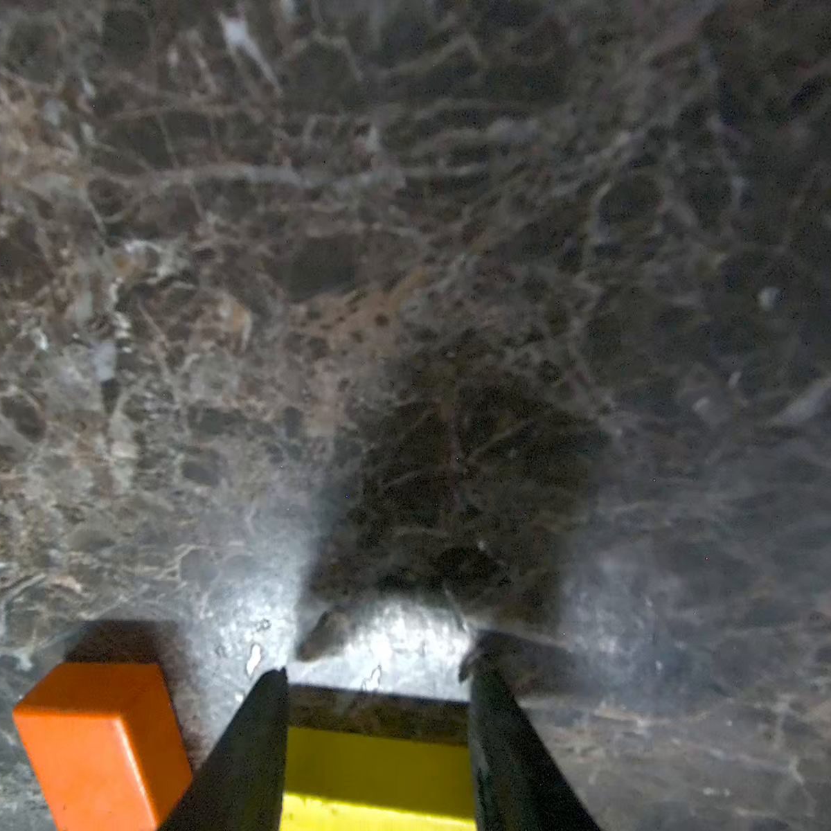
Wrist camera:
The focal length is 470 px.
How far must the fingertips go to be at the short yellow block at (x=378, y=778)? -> Approximately 0.017 metres.
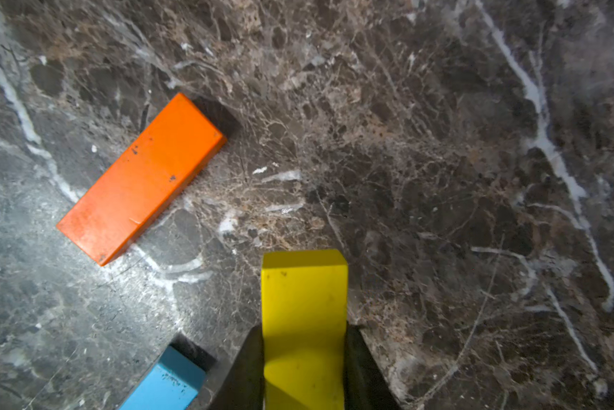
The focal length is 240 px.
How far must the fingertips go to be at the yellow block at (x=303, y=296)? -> Approximately 0.025 metres.
